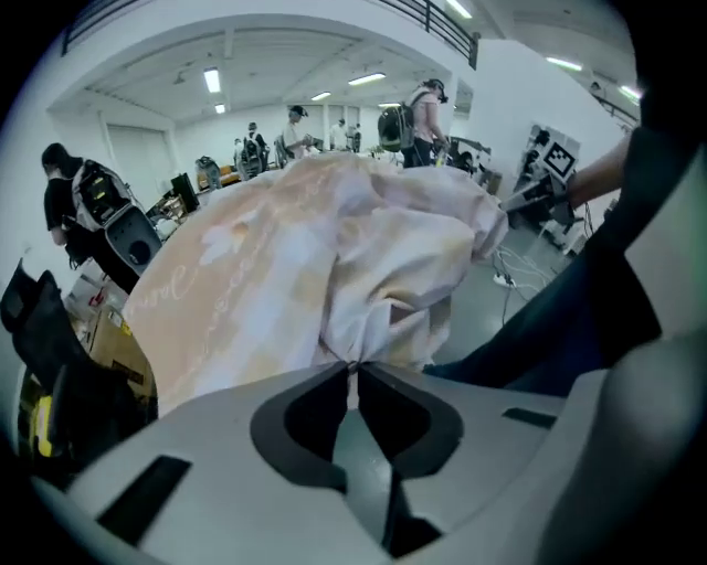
- Hey, which is nearer the camera, pixel (492, 304) or pixel (474, 148)?
- Pixel (492, 304).
- How far does the camera sit from pixel (452, 144)? Roughly is fine. Write numbers in words.
- Two hundred centimetres.
- Which is at a greater distance from the camera, pixel (494, 265) or pixel (488, 288)?
- Pixel (494, 265).
- Depth estimate for pixel (390, 129), please. Roughly is fine. Write numbers in words.
- One hundred twelve centimetres.
- How far is pixel (475, 308) from me, looking through this camera? Roughly is fine. Write numbers in words.
- One hundred seven centimetres.
- What's the as-the-crow-flies distance from pixel (452, 144) to pixel (494, 265)? Roughly is fine. Write numbers in words.
- Two hundred seventeen centimetres.
